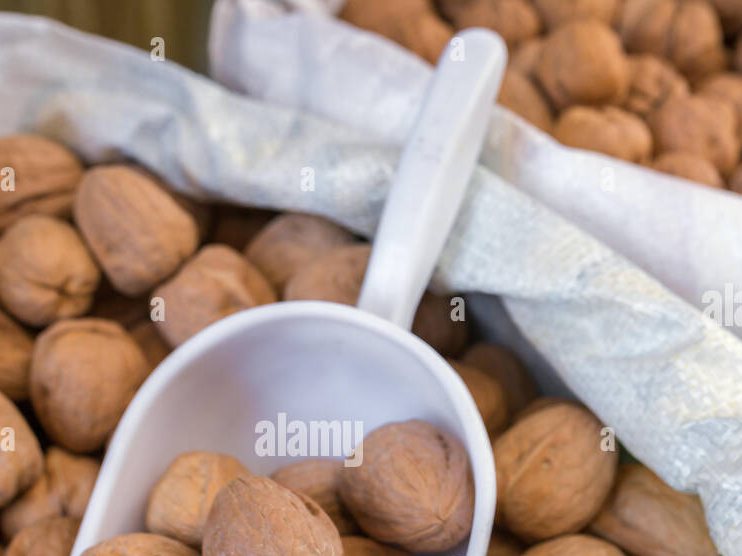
The 3D distance between the scoop handle at (432, 176) and the white plastic scoop at (314, 390) comes to 59 millimeters.
The scoop handle at (432, 176) appears at a camera distance of 388 millimeters.
